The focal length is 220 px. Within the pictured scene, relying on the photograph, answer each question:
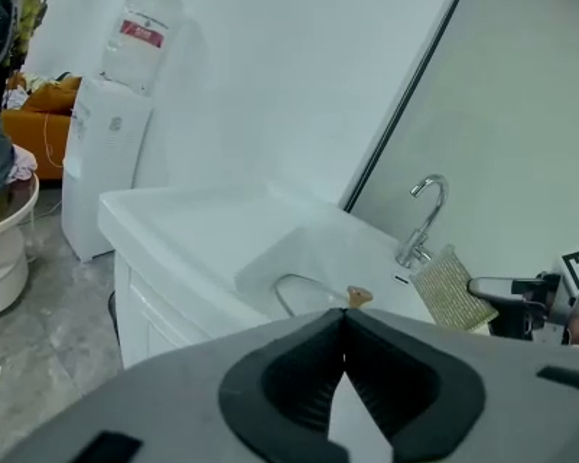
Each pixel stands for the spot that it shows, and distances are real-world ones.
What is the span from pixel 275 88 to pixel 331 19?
31.5cm

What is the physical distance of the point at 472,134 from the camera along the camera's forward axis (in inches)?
21.63

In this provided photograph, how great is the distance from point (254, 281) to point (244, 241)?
0.074m

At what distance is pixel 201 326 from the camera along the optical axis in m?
0.238

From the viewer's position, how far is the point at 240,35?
0.676 metres

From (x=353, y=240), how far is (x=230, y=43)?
893 mm

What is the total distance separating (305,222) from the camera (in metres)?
0.589

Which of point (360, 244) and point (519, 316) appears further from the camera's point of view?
point (360, 244)

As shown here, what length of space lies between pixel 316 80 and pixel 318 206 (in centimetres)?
41.3

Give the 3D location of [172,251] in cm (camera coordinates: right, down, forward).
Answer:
(-14.3, 2.6, 26.4)

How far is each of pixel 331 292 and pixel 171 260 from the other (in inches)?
16.39

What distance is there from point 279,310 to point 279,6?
3.280 ft

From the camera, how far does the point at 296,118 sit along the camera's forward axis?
651mm

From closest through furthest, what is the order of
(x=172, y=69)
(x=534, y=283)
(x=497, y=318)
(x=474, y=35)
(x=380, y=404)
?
(x=380, y=404) < (x=534, y=283) < (x=497, y=318) < (x=474, y=35) < (x=172, y=69)

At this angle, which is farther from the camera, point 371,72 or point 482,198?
point 482,198

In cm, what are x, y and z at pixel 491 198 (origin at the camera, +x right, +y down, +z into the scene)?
(71.5, -10.2, 56.6)

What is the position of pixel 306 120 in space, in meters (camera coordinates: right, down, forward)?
(0.045, -0.352, 0.638)

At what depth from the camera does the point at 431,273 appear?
294 mm

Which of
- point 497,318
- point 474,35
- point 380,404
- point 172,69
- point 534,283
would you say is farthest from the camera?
point 172,69

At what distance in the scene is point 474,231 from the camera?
0.616m

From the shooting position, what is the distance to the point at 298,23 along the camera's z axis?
57.5cm

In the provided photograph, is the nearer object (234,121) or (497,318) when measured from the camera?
(497,318)

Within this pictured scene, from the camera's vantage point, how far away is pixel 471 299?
0.776 ft
